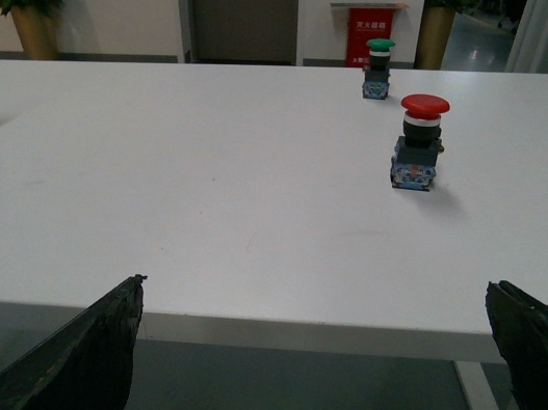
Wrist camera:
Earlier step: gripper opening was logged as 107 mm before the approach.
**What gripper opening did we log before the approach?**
107 mm

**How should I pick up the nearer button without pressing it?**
Grip the body sides, not the cap

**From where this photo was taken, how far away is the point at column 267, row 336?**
24.7 centimeters

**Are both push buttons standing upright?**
Yes, both are upright with their caps on top.

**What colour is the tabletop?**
White

